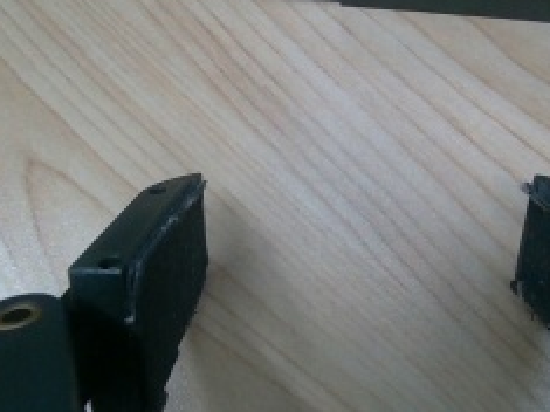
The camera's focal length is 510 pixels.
What's the camera's distance to the spot at pixel x=244, y=373? Use a full sentence.
Answer:
The range from the camera to the spot at pixel x=244, y=373 is 9.8cm.
Distance of the spot at pixel x=228, y=141 relative to the spot at pixel x=260, y=165? Reply in plain English.
Answer:
Straight-line distance, the spot at pixel x=260, y=165 to the spot at pixel x=228, y=141: 1.1cm.
Say the depth of the spot at pixel x=228, y=141. Tell me briefly.
Answer:
The spot at pixel x=228, y=141 sits 12.3cm from the camera.
what is distance of the spot at pixel x=260, y=165 to the camera
Use a full sentence.
Answer:
Judging by eye, the spot at pixel x=260, y=165 is 11.9cm from the camera.
